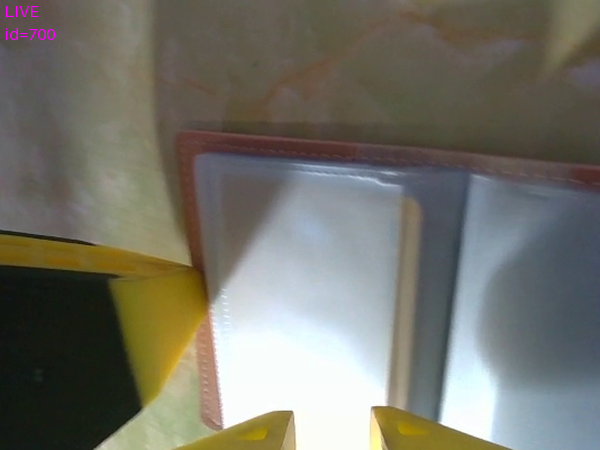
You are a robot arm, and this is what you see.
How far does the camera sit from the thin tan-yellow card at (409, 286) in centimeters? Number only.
9.8

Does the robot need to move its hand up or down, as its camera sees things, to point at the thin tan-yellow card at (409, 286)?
up

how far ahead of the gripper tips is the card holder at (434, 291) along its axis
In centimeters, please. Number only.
1.5

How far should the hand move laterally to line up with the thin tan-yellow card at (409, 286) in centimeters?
right by 1.7

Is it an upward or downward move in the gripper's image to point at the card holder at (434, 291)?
up

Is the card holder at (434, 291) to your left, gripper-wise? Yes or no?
no

